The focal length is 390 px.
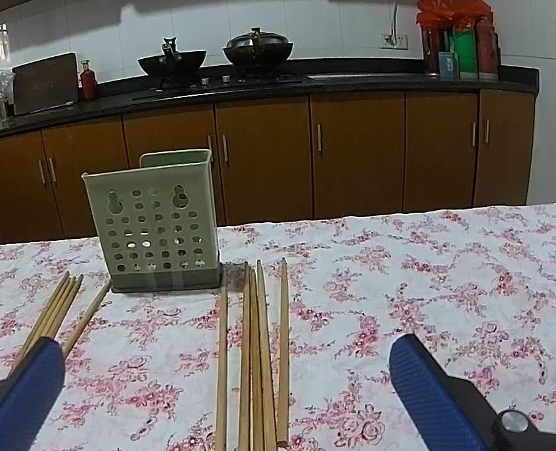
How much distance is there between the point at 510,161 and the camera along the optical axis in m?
1.681

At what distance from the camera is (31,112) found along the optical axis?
1.818 m

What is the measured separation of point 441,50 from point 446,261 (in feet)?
6.049

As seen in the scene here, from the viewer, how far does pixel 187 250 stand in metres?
0.409

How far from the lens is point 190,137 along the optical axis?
1520 mm

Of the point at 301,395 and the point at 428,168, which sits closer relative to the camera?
the point at 301,395

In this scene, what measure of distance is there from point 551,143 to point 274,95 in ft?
4.390

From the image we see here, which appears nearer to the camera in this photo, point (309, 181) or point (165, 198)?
point (165, 198)

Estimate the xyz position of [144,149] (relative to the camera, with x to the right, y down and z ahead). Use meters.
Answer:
(-0.539, -0.312, 1.515)

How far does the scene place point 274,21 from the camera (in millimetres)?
1870

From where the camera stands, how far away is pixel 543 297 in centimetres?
36.5

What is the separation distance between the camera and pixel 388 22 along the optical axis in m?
1.913

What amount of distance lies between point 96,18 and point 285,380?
84.81 inches

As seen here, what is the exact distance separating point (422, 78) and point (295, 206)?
82.9 centimetres

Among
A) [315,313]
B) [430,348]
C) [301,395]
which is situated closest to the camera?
[301,395]

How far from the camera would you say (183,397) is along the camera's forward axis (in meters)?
0.278

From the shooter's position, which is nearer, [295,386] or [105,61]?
[295,386]

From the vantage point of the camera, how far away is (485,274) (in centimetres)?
42.4

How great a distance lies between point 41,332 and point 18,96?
2064 millimetres

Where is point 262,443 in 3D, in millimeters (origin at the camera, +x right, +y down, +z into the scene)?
(-7, 146, 235)

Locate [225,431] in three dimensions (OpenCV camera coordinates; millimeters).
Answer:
(-34, 145, 248)

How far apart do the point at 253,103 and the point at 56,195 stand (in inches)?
37.25

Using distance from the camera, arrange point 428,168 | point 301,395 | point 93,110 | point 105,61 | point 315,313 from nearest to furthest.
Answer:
point 301,395, point 315,313, point 93,110, point 428,168, point 105,61
